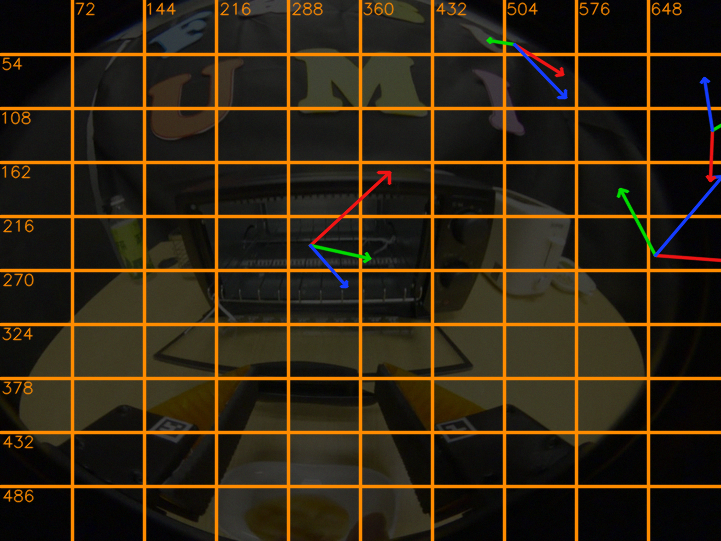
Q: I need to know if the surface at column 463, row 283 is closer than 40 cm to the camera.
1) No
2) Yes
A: 2)
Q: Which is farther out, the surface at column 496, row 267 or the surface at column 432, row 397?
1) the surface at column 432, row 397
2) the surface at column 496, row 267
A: 2)
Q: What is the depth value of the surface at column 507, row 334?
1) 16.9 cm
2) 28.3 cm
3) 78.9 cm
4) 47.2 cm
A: 2)
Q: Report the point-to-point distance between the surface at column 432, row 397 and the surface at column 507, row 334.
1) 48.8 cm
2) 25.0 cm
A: 2)
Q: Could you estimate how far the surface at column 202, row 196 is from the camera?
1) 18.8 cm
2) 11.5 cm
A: 1)
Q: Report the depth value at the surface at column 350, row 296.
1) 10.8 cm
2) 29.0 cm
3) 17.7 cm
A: 2)
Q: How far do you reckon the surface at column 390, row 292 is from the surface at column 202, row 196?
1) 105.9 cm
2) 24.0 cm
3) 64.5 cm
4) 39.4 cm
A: 2)
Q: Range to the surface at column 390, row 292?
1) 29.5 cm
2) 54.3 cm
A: 1)
